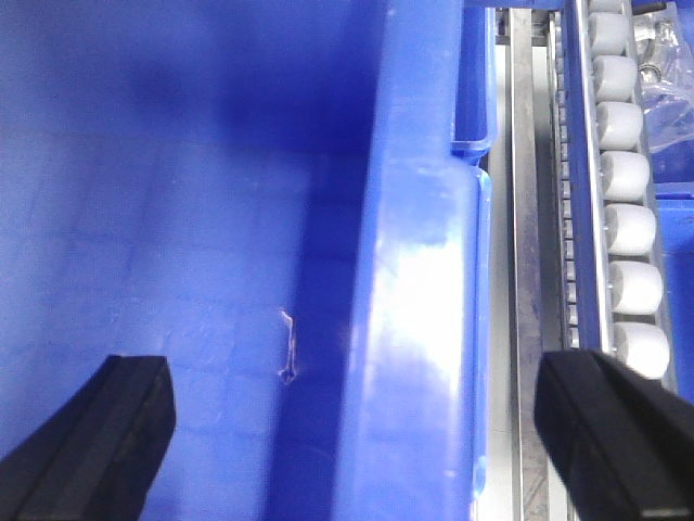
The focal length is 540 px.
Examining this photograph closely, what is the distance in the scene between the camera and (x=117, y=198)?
30.4 centimetres

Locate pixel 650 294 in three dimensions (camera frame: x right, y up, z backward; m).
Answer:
(0.173, -0.029, -0.305)

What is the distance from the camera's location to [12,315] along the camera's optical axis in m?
0.28

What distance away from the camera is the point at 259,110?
28.1cm

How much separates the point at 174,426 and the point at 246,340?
147 mm

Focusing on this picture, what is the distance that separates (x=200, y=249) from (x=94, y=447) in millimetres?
215

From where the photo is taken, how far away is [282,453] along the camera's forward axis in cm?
25.7

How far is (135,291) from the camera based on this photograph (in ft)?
0.93

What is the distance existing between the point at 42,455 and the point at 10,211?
26.9 centimetres

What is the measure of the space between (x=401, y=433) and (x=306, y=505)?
6.49 inches

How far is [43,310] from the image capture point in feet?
0.93

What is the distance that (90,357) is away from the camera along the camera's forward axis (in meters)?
0.27

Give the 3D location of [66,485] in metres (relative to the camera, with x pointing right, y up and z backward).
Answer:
(-0.040, -0.034, -0.075)

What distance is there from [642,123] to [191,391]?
32.3 centimetres

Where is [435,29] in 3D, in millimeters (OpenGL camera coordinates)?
(27, 65, -162)

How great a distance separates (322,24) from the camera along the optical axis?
22.2 cm

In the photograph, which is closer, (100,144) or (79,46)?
(79,46)

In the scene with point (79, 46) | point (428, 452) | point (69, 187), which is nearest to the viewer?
point (428, 452)

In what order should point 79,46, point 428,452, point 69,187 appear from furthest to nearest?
point 69,187 > point 79,46 > point 428,452

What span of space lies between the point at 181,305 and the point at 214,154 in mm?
91

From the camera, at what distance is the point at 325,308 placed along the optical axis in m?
0.28

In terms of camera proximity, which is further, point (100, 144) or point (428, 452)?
point (100, 144)

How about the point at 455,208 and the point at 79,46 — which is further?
the point at 79,46
